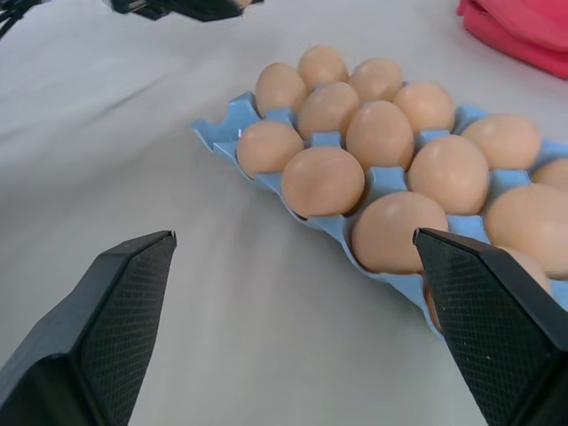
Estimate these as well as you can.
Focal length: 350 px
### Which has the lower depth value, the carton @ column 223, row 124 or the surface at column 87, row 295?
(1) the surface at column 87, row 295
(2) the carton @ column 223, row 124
1

